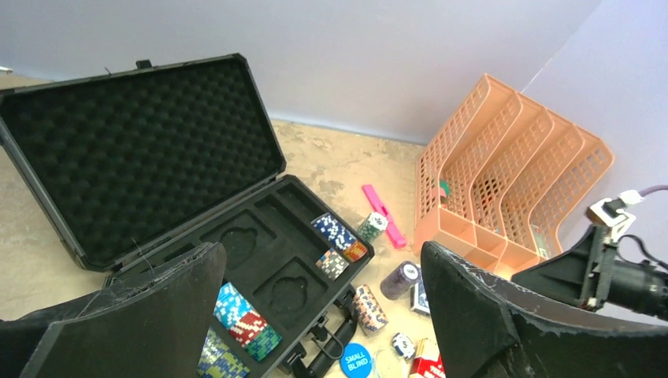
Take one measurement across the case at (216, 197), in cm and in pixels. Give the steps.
Actual span ≈ 31.5 cm
Edge pixels: (107, 271), (281, 153)
Span in the image = sqrt((281 - 107)^2 + (271 - 153)^2) = 210 px
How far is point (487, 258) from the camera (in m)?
0.678
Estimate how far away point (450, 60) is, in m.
0.812
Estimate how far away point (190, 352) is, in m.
0.113
